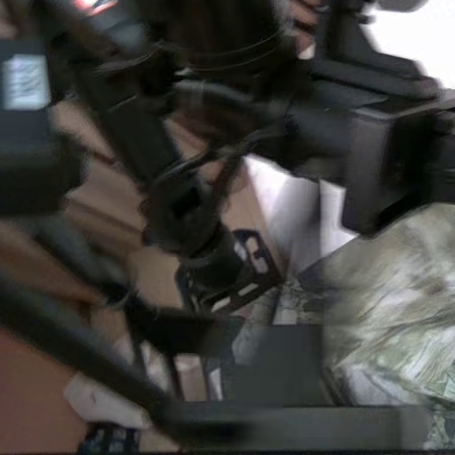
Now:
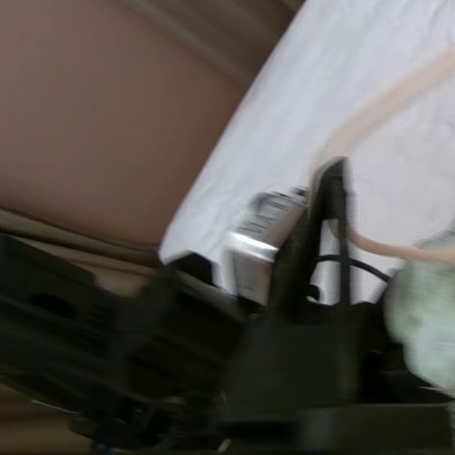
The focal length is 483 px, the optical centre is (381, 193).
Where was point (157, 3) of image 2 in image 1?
out of view
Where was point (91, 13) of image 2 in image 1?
out of view
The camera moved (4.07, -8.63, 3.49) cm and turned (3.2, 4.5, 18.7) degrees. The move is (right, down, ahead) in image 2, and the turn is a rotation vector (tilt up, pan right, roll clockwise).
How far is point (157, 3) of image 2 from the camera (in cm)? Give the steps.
Same point in image 1: out of view, so can't triangulate
Estimated depth ≈ 140.8 cm
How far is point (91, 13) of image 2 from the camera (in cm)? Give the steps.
Same point in image 1: out of view, so can't triangulate
Estimated depth ≈ 131.4 cm
